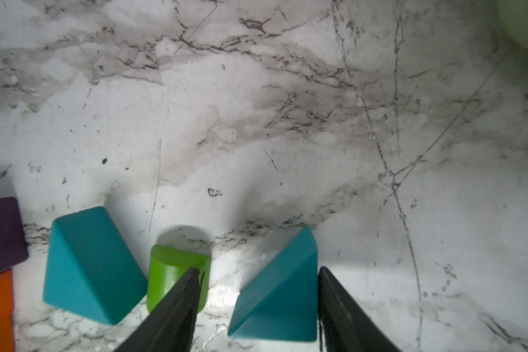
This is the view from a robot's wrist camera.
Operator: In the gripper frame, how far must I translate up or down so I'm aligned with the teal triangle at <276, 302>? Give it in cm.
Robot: Down 0.1 cm.
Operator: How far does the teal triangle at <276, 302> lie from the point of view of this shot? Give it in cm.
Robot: 8.9 cm.
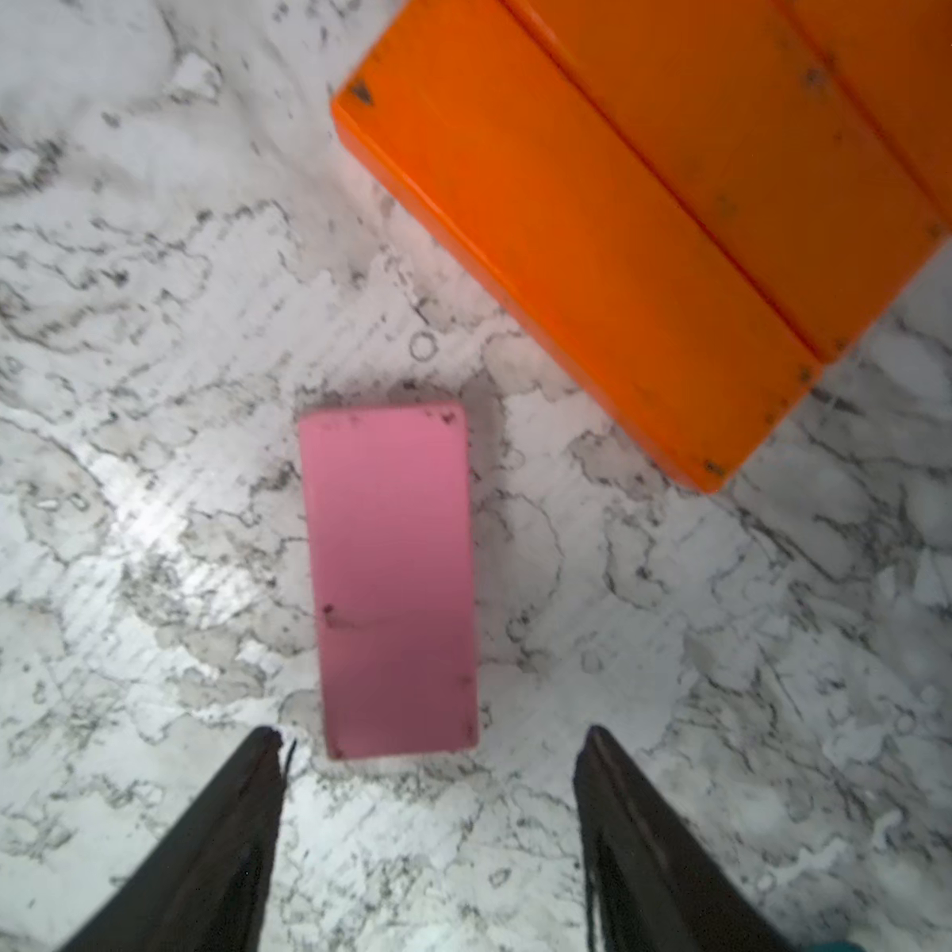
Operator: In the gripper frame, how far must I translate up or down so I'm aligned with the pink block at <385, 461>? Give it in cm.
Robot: Up 4.8 cm.
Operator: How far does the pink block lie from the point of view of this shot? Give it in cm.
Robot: 9.0 cm.
